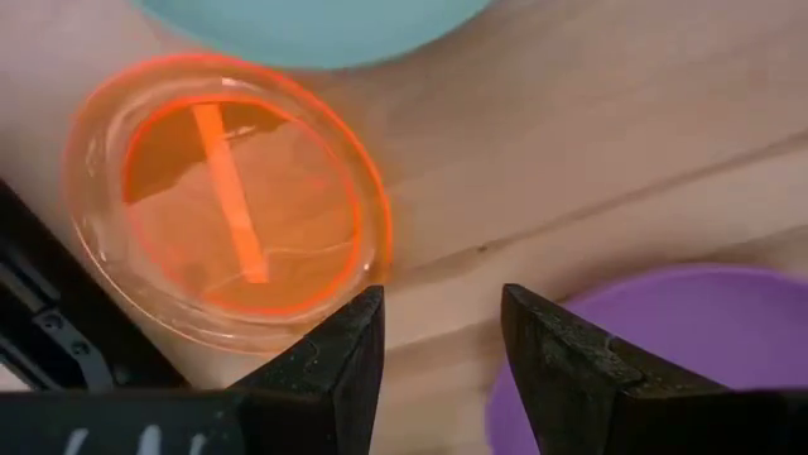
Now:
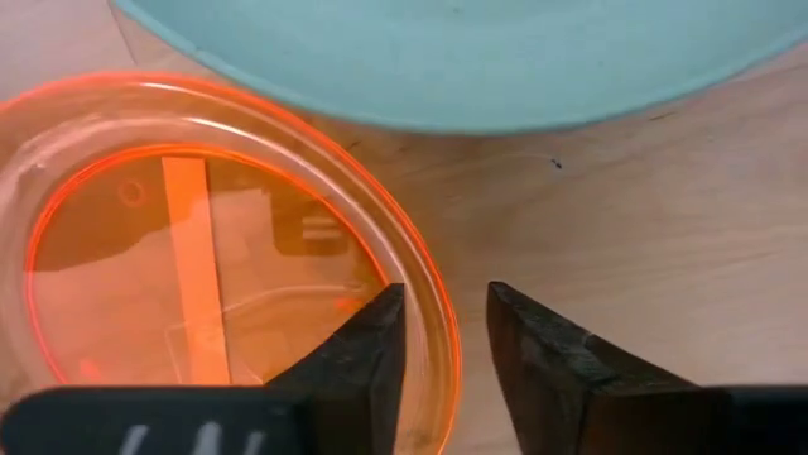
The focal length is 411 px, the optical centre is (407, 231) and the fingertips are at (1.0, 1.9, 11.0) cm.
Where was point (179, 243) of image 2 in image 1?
[214, 171]
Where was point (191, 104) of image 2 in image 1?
[202, 71]
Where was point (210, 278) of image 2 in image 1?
[240, 197]
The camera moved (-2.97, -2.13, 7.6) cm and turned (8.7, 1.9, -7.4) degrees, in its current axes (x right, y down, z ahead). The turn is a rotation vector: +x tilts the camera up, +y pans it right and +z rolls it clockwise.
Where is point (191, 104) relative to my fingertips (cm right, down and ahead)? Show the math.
In image 1: (202, 71)
Lens distortion: small
With the camera's turn undone = (202, 71) rotated by (-8.7, -1.9, 7.4) degrees = (213, 113)
Disparity in x = 213 − 191 = 22 px
Pixels from centre = 213 − 407 = -194 px
Depth = (focal length × move right − pixels from centre × move ahead) / disparity = (411 × (-2.97) − (-194) × 7.6) / 22 = (-1220.67 − (-1474.4)) / 22 = 253.73 / 22 = 11.5 cm
Right of the camera = (x − centre x) × depth / focal length = (191 − 407) × 11.5 / 411 = -6.0 cm
Down from the camera = (y − centre y) × depth / focal length = (104 − 231) × 11.5 / 411 = -3.6 cm
From the fingertips = (right, down, depth) − fingertips = (-6.0, -3.6, 11.5) − (1.0, 1.9, 11.0) = (-7.0, -5.5, 0.5) cm
Would the fingertips close on that exact spot? no
